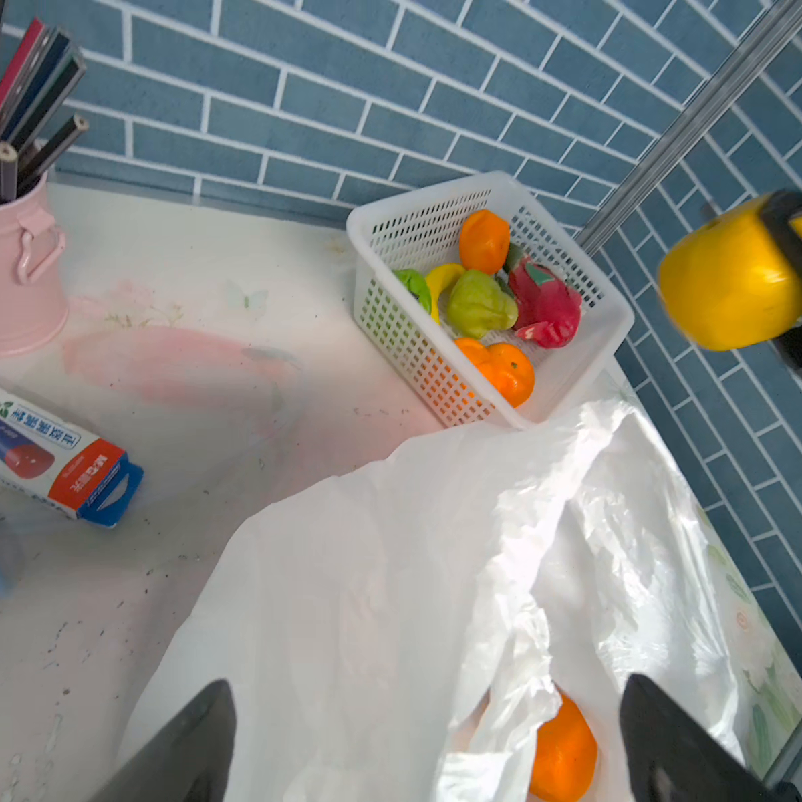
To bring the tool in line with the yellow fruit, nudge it right.
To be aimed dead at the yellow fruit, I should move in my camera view up.
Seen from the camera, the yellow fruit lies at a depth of 23.2 centimeters.
